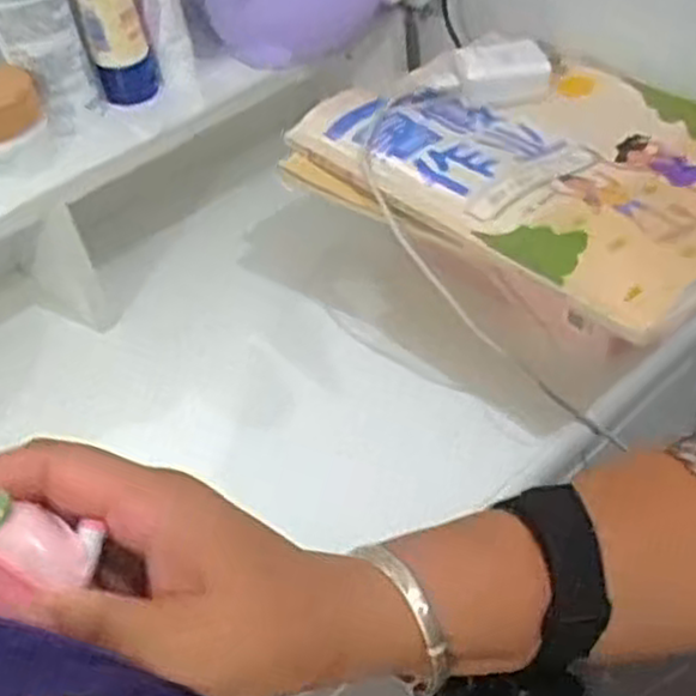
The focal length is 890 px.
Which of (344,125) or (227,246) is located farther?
(227,246)

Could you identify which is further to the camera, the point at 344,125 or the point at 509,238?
the point at 344,125

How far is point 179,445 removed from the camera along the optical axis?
53.7 cm

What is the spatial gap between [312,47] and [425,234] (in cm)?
19.8

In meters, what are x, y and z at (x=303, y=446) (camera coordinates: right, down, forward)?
(-0.026, 0.061, 0.531)

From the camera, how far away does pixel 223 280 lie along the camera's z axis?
24.73 inches

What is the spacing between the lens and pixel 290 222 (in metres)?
0.637

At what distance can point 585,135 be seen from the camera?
53.3 cm

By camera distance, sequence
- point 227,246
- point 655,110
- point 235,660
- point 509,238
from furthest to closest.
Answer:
point 227,246
point 655,110
point 509,238
point 235,660

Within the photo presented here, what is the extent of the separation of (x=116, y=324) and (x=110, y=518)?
1.139 ft

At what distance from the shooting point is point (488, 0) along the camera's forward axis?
64.5 centimetres

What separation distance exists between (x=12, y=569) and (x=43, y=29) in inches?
15.40

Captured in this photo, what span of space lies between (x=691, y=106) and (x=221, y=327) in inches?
12.52

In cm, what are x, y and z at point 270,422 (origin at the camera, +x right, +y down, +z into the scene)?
(-4.6, 4.7, 54.2)

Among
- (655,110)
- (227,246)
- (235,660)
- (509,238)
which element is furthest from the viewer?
(227,246)

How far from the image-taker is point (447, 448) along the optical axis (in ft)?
1.667

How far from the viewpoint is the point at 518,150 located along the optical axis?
0.531 metres

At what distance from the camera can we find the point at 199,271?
63.1 cm

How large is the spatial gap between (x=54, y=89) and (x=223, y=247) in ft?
0.458

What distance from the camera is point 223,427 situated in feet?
1.769

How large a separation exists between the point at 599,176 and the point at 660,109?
0.078 metres

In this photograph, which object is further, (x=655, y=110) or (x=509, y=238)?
(x=655, y=110)

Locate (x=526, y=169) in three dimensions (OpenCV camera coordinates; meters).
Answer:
(0.098, -0.093, 0.501)
